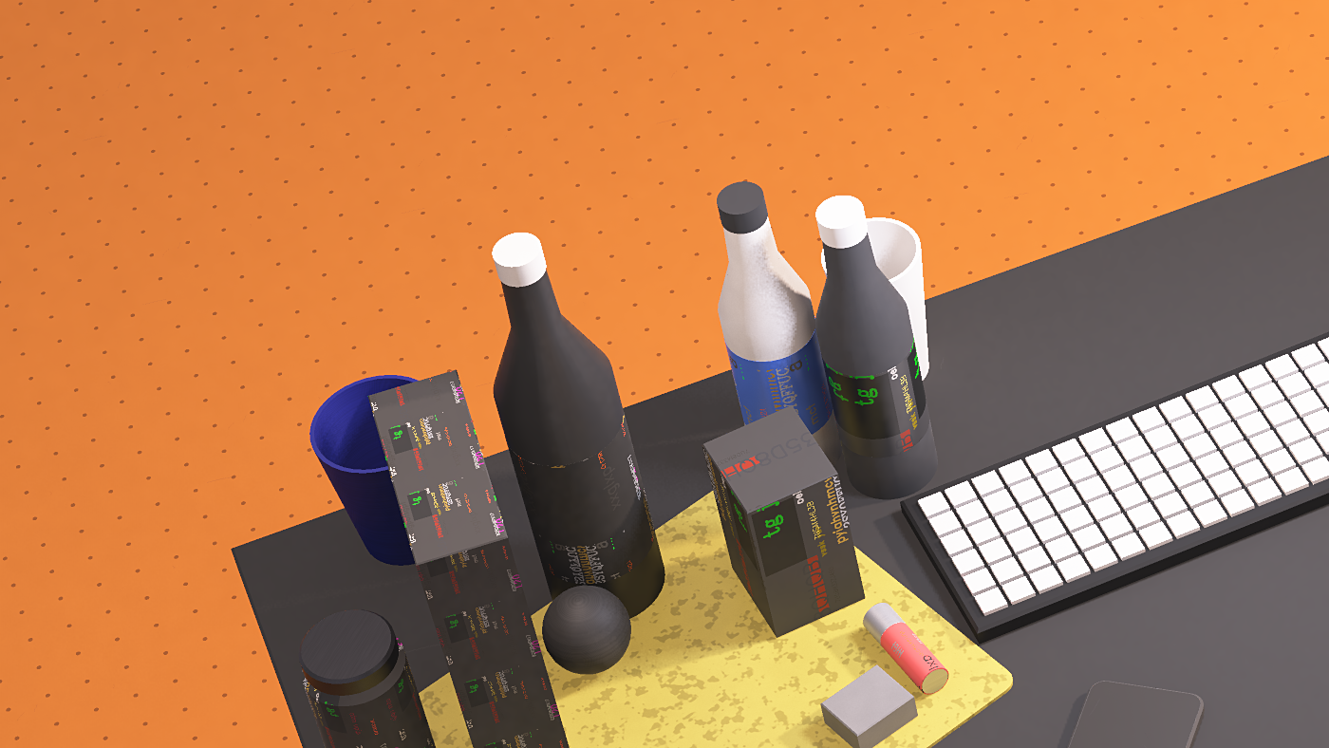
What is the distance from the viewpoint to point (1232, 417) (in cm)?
312.7

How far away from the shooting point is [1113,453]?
3119 millimetres

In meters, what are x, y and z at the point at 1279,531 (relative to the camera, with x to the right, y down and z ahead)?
(0.390, 0.100, 3.069)

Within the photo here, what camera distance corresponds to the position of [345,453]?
317.9 cm

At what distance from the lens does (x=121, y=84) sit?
455.1 cm

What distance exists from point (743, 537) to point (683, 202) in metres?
1.282

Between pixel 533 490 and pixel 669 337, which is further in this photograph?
pixel 669 337

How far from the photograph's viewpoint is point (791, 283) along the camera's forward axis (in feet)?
10.078

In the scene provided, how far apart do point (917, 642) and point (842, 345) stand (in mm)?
193

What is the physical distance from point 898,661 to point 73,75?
1.760 m

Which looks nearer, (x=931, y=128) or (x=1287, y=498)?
(x=1287, y=498)

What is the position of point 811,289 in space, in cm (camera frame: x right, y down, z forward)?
(12.7, -7.3, 418.8)

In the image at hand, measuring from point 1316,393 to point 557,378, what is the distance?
512mm

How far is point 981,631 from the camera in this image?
3037 mm

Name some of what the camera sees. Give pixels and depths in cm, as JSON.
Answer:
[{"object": "bottle", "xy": [870, 363], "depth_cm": 306.0}, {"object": "block", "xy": [869, 709], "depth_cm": 299.4}]

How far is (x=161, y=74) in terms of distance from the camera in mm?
4550

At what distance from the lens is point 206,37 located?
4.577 metres

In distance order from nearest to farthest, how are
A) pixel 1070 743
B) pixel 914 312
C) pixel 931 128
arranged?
pixel 1070 743
pixel 914 312
pixel 931 128
